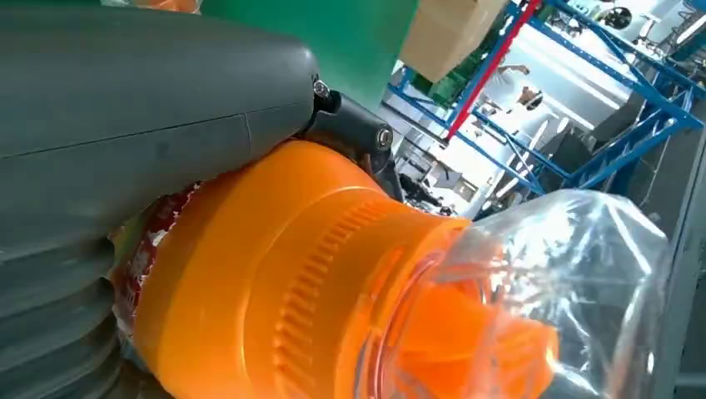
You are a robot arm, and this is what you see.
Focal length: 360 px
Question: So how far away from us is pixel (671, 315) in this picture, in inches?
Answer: roughly 87.5 inches

